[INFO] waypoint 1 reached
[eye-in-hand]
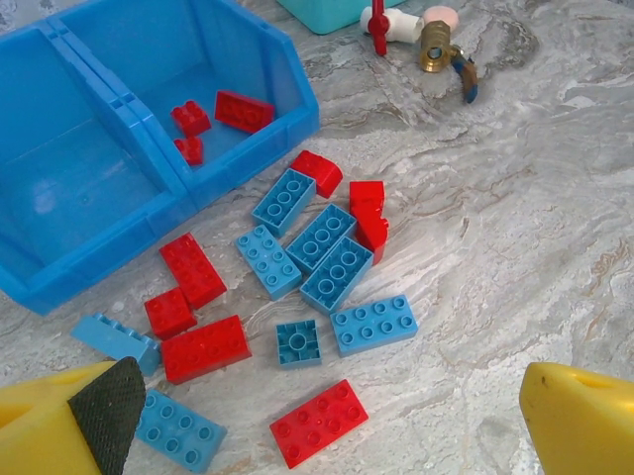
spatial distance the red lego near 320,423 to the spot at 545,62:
504 millimetres
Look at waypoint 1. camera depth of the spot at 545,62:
490 millimetres
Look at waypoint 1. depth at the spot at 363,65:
502 millimetres
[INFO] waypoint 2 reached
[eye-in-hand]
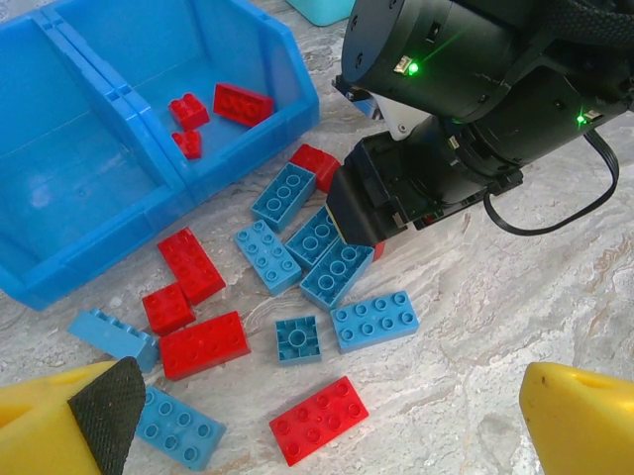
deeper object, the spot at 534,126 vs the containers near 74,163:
The containers near 74,163
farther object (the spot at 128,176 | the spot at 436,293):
The spot at 128,176
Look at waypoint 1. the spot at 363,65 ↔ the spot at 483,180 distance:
225 millimetres
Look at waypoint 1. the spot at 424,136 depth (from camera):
433 millimetres
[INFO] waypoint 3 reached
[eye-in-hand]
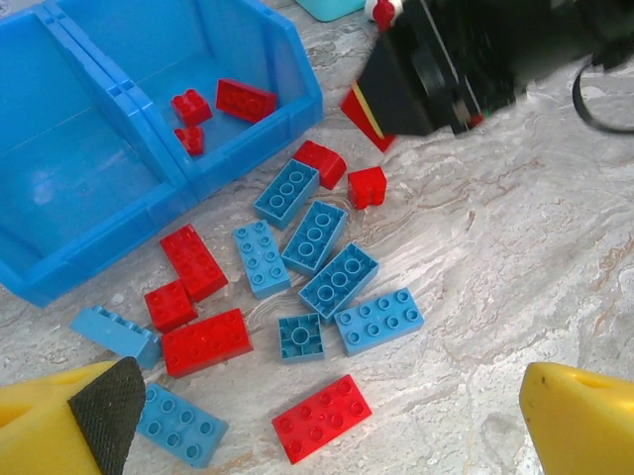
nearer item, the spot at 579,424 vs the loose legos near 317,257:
The spot at 579,424
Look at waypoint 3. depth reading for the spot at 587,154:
395 millimetres
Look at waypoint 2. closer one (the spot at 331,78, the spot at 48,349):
The spot at 48,349
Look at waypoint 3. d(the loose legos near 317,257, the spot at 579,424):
265 millimetres
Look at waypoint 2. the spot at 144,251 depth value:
362 millimetres
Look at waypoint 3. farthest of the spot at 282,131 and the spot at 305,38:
The spot at 305,38
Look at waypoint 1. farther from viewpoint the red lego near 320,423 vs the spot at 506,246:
The spot at 506,246
